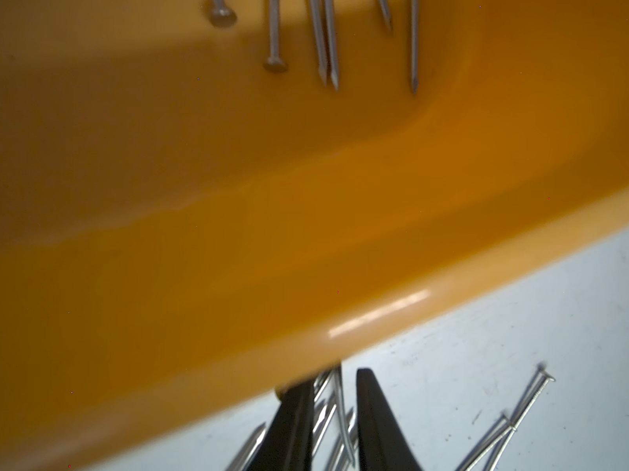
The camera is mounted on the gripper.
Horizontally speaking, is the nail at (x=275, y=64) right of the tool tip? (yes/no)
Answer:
No
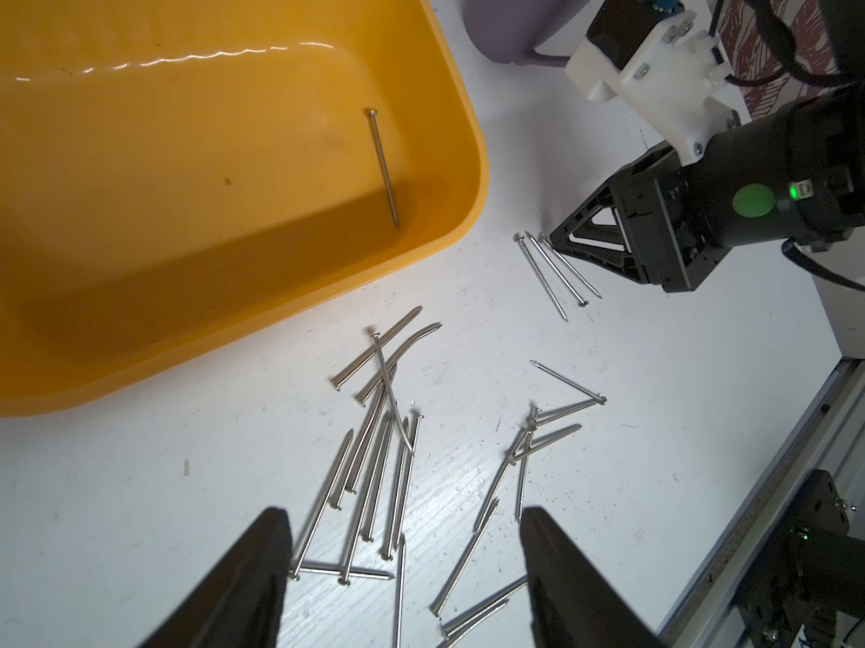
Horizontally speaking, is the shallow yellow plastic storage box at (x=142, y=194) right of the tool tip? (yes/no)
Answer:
No
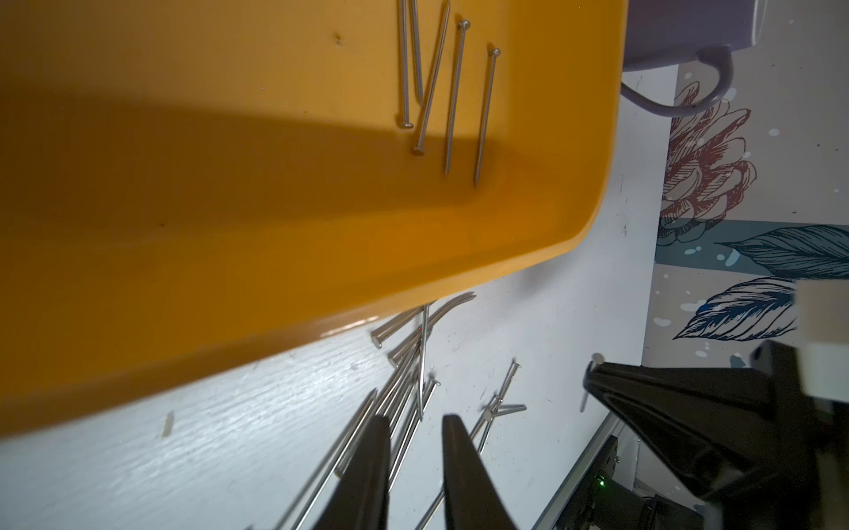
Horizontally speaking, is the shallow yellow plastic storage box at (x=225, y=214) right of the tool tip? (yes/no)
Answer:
No
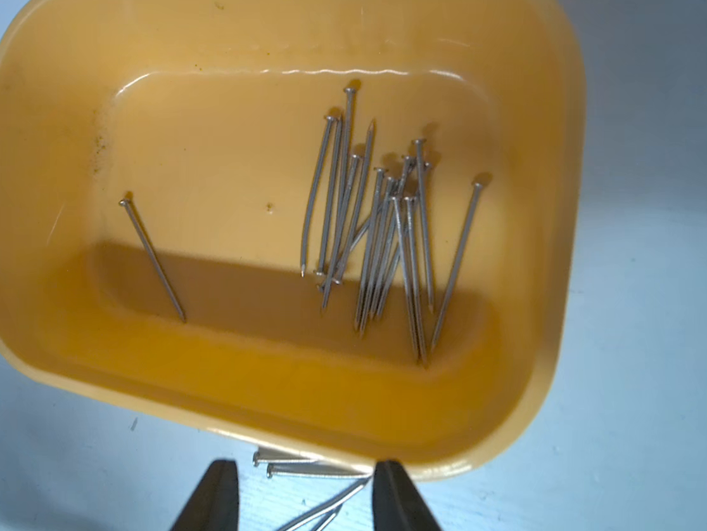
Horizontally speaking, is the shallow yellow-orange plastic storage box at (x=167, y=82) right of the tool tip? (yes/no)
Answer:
No
